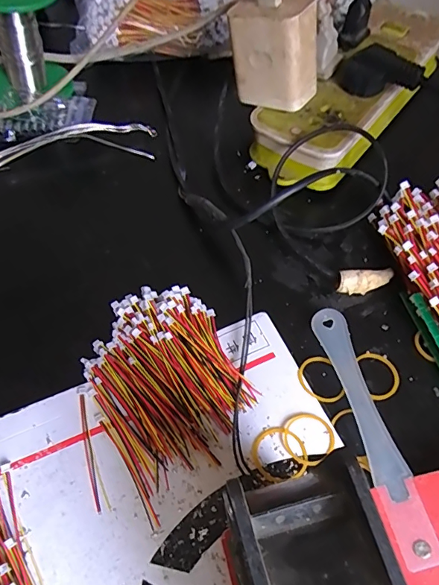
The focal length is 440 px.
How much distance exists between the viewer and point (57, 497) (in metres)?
0.22

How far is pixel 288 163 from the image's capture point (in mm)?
333

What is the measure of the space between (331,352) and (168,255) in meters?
0.19

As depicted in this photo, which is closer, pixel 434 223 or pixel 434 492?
pixel 434 492

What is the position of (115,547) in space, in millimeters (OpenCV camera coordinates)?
(-55, 136, 209)

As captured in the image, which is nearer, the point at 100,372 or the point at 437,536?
the point at 437,536

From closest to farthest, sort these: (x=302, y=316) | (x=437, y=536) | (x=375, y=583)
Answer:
1. (x=375, y=583)
2. (x=437, y=536)
3. (x=302, y=316)

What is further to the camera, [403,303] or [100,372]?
[403,303]

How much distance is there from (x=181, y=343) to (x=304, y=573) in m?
0.16

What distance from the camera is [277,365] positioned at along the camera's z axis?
271 mm

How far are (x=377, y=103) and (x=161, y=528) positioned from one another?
0.33 metres

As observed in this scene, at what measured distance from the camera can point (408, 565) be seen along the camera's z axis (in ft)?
0.67

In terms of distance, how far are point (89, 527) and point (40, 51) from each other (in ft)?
1.14

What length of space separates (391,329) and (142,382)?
16.6 cm

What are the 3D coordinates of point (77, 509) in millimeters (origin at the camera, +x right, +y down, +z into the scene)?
(-78, 119, 218)

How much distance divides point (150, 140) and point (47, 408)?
23.6 centimetres

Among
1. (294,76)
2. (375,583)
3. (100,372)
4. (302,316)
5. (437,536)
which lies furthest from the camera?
(294,76)

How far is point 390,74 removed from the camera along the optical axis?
1.108 ft

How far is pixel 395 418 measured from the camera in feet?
0.84

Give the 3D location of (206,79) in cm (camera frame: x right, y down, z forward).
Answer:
(-1.2, -16.6, 39.7)

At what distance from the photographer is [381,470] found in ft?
0.76

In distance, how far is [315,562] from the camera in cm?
11.5

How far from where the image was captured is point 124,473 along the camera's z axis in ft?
0.76
